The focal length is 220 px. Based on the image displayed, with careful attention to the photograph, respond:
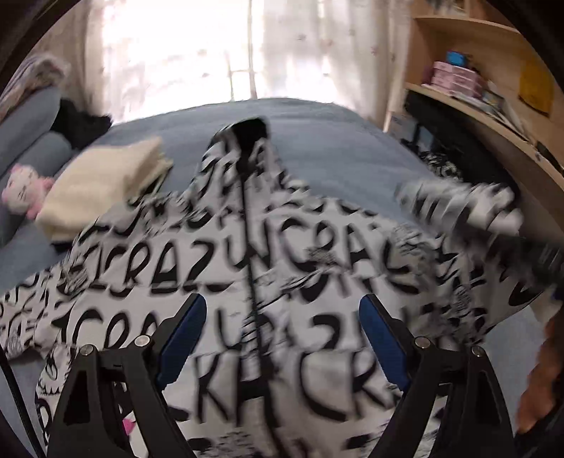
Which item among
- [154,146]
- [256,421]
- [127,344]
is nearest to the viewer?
[256,421]

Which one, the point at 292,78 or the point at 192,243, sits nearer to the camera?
the point at 192,243

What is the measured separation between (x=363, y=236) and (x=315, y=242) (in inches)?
3.41

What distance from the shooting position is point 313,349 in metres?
0.22

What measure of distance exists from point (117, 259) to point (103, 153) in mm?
352

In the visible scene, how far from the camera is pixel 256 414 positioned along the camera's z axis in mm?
153

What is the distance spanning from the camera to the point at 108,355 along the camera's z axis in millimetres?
50

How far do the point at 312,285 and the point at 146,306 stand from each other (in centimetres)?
22.8

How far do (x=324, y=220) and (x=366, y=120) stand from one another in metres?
0.78

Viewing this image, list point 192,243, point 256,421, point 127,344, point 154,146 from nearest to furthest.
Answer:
point 256,421, point 127,344, point 192,243, point 154,146

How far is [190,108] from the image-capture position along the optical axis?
0.97 meters

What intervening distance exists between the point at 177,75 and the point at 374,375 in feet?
4.68

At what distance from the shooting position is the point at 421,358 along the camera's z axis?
0.06m

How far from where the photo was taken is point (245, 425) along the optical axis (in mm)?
142

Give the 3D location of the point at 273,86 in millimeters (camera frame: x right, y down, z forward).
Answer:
(-45, -811, 1054)

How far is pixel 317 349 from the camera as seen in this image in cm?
21.9

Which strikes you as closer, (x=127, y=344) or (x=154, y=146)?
(x=127, y=344)

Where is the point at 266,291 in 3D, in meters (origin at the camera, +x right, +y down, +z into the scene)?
(-0.020, 0.081, 0.274)

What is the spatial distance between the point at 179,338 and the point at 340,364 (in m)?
0.20

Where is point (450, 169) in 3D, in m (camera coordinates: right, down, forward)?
(0.734, -0.269, 0.726)

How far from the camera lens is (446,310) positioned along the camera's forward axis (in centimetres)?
22.8

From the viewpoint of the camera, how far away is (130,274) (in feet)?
0.88

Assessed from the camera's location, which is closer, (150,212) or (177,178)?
(150,212)
